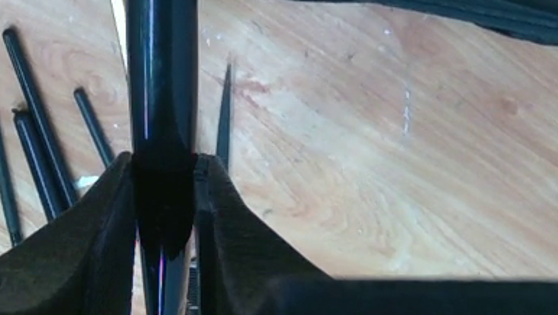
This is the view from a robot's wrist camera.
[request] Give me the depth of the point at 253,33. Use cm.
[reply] About 25.6cm
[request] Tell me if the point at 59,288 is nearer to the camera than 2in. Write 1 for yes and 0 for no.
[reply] 0
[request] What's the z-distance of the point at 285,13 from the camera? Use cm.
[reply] About 25.2cm
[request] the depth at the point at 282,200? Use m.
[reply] About 0.301m
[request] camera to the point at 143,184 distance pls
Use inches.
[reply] About 5.1in
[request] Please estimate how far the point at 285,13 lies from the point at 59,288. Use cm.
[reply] About 20.0cm
